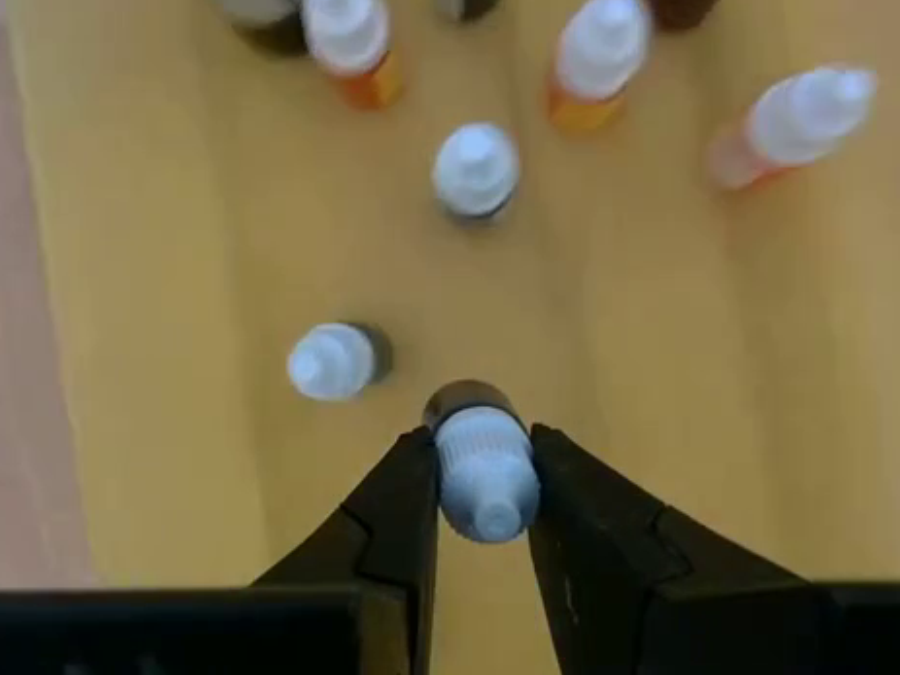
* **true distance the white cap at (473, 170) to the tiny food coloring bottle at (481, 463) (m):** 0.068
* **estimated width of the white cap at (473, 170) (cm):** 1.8
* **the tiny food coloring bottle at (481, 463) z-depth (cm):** 8.7
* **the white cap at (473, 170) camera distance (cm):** 13.1
